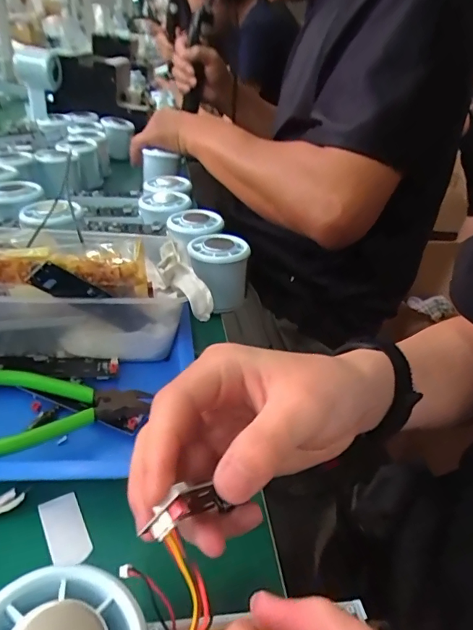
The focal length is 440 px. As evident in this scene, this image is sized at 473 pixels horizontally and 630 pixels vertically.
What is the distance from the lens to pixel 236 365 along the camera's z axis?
0.21 m

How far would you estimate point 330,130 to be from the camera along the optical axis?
47.7 centimetres

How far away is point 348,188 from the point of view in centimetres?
45.8

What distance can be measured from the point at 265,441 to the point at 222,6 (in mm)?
1017

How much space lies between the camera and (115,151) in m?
0.81

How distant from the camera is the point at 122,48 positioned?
8.063 feet

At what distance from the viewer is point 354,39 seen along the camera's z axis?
0.49 metres

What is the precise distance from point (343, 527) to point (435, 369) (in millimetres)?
146

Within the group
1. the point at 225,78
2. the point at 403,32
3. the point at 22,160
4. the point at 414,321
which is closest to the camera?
the point at 403,32

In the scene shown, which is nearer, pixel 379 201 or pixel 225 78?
pixel 379 201

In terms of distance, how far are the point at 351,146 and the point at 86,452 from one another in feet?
1.29

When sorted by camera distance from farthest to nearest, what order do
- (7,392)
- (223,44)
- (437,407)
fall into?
(223,44) → (437,407) → (7,392)

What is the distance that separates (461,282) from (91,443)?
29.2 cm

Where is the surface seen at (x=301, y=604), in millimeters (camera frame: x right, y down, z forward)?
(23, 103, 155)

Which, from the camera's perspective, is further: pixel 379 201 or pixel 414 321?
pixel 414 321

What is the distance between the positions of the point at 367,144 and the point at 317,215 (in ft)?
0.30

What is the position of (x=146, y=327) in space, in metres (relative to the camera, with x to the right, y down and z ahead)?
(-0.065, 0.009, 0.316)

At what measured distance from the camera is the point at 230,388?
204 mm

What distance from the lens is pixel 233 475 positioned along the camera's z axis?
0.555 feet

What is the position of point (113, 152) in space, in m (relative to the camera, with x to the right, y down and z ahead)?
(-0.228, -0.303, 0.815)

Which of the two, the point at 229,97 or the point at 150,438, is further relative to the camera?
the point at 229,97

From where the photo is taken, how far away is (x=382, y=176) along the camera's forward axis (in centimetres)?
46.0

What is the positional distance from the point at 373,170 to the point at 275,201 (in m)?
0.11
